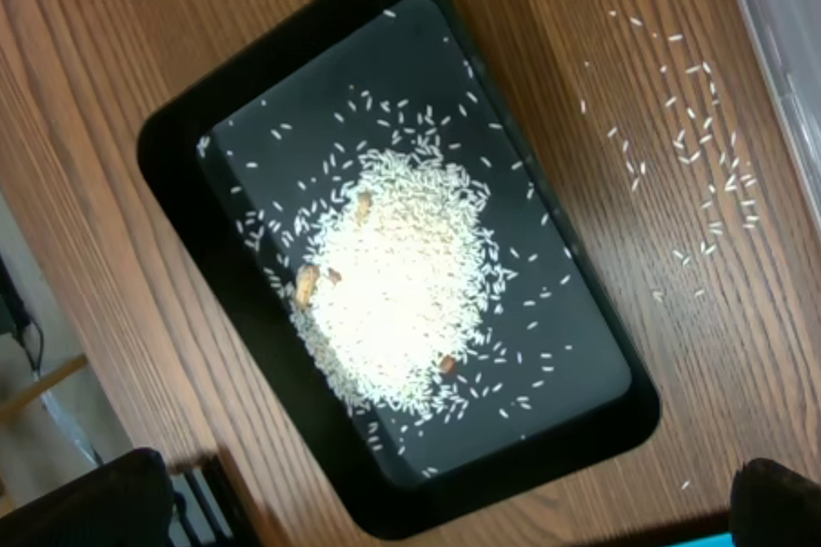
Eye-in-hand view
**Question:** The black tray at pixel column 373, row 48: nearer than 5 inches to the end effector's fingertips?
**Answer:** No

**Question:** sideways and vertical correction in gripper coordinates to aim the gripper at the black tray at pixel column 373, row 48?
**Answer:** Left by 1.7 inches, up by 1.6 inches

